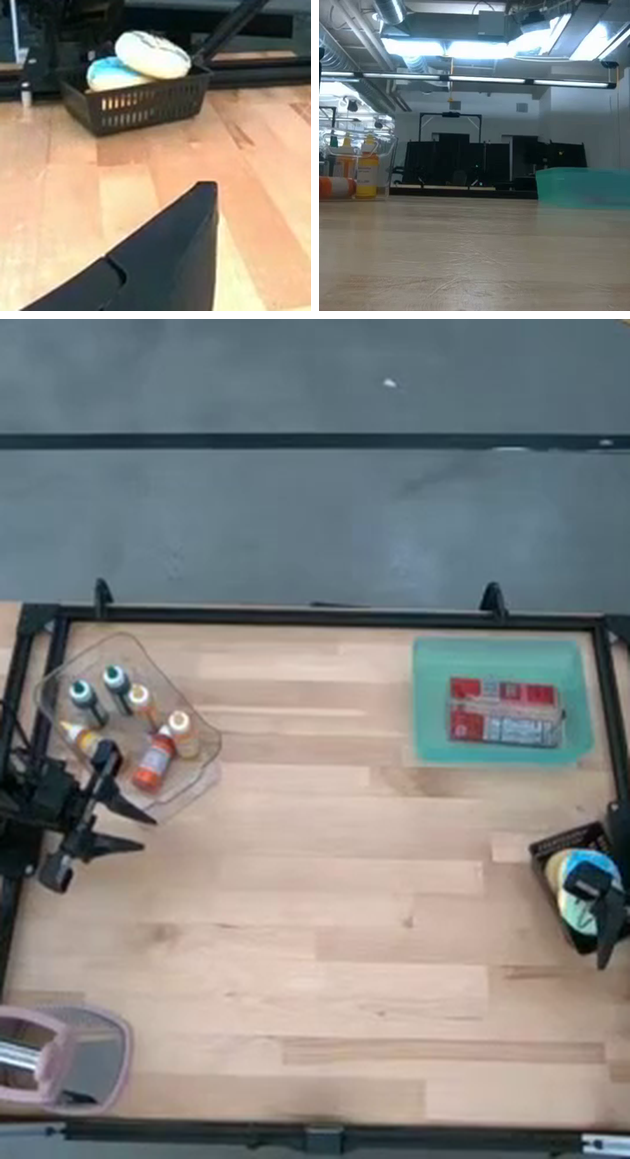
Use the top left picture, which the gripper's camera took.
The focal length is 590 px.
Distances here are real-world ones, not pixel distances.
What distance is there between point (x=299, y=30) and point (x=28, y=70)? 49.1 centimeters
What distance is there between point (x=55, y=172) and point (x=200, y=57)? 26.6 centimeters
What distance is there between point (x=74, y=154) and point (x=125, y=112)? 7.5 centimeters
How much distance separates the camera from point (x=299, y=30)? Looks like 100.2 centimeters.
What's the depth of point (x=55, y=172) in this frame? The depth is 56.3 centimeters.
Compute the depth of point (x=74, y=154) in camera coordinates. I'd say 60.0 centimeters.
